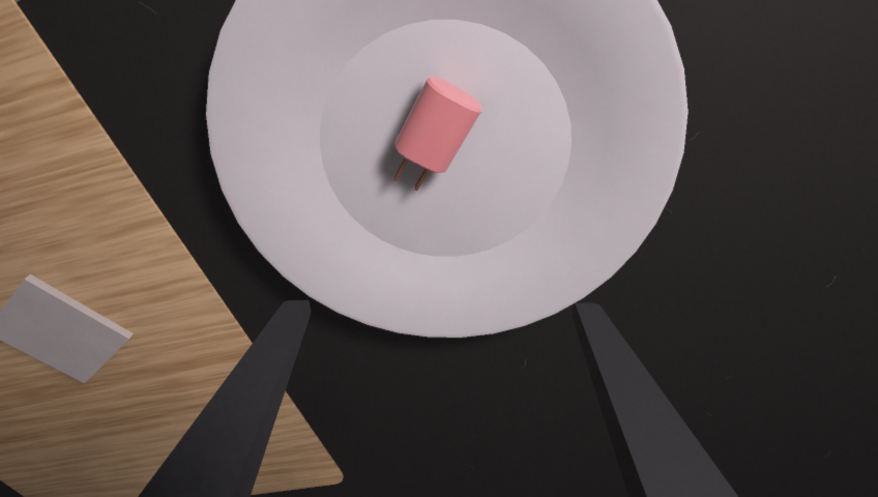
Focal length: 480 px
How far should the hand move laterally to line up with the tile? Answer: That's 278 mm to the left.
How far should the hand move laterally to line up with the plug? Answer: That's 3 mm to the left.
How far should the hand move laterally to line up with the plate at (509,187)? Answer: That's 39 mm to the right.
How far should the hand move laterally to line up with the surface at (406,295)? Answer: That's 23 mm to the left.
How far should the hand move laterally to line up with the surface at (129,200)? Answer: That's 190 mm to the left.
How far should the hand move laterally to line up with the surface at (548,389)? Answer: That's 85 mm to the right.
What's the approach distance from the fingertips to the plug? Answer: Looks like 130 mm.
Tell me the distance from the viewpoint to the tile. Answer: Close to 351 mm.
